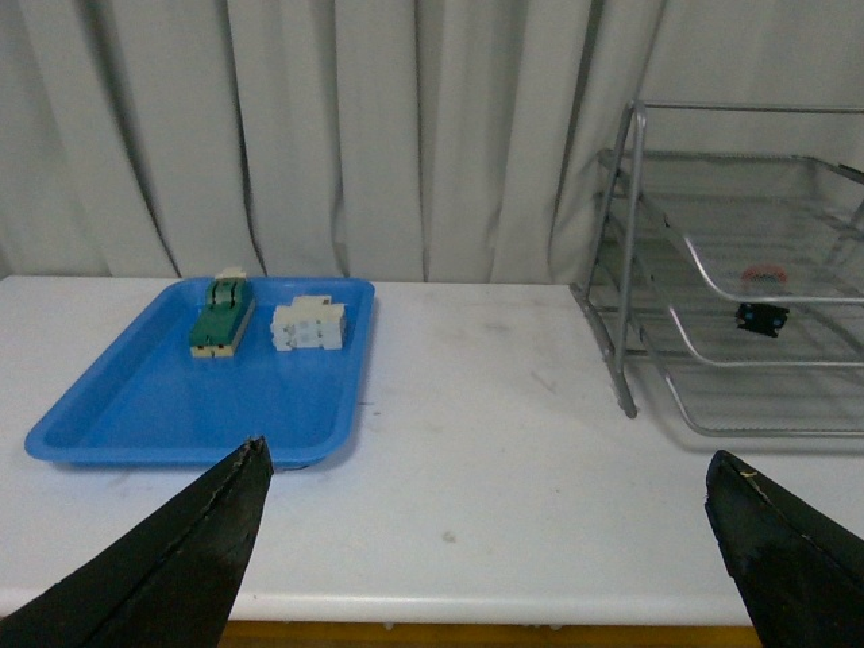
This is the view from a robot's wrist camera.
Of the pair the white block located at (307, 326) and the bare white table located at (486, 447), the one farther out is the white block.
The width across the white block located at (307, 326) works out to 7.9 cm.
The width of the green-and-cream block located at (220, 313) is 5.5 cm.
